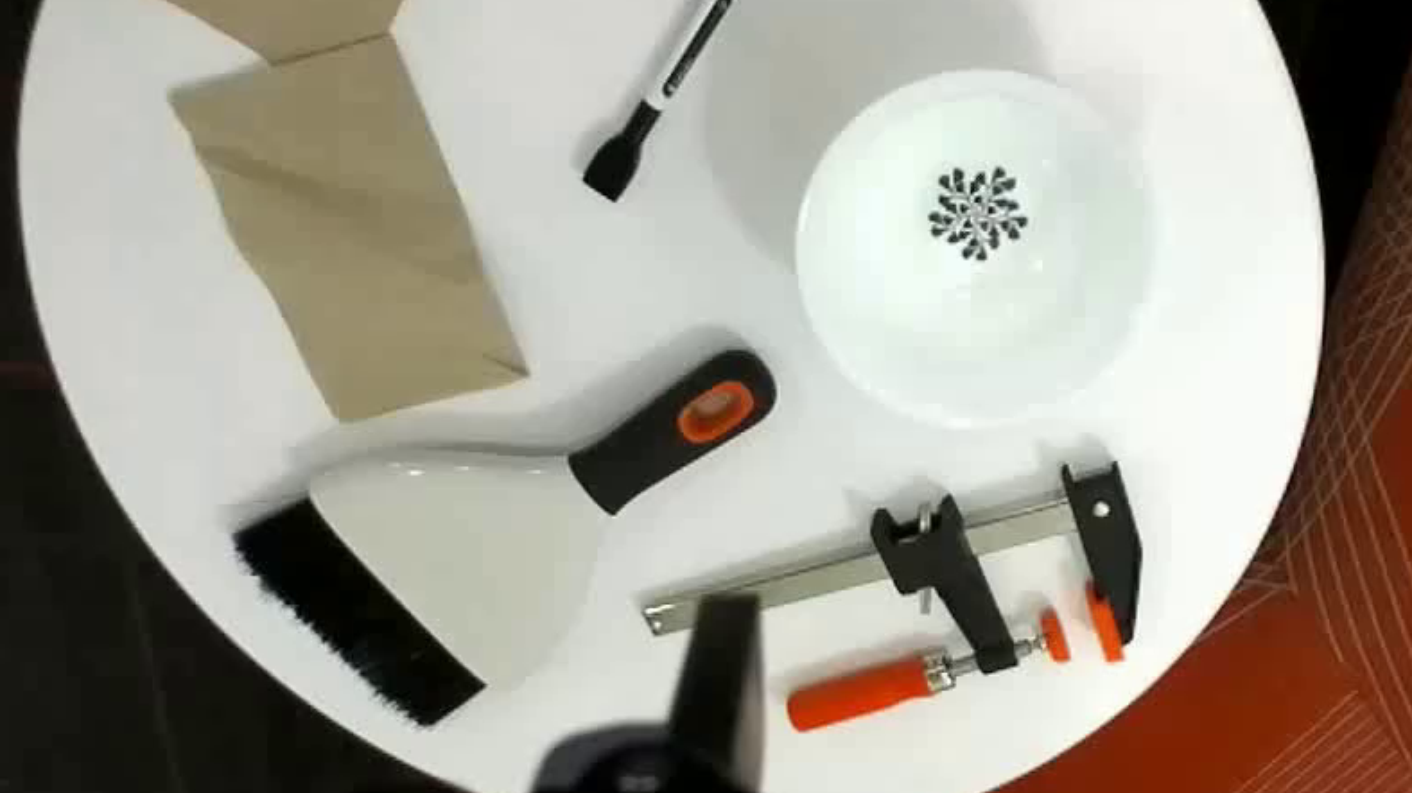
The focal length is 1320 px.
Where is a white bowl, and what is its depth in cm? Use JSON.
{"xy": [971, 253], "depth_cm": 58.3}
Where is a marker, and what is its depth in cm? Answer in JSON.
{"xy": [612, 169], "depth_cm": 56.9}
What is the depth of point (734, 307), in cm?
60.5
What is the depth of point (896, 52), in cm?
54.6
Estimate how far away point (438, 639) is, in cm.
67.1
